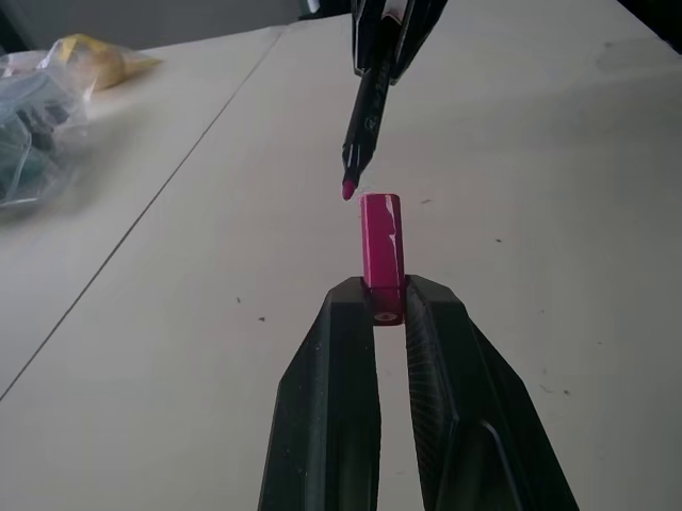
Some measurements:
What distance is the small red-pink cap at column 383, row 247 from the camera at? About 9.8 cm.
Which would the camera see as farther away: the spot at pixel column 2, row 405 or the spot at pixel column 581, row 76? The spot at pixel column 581, row 76.
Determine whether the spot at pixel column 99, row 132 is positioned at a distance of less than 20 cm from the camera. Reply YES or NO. NO.
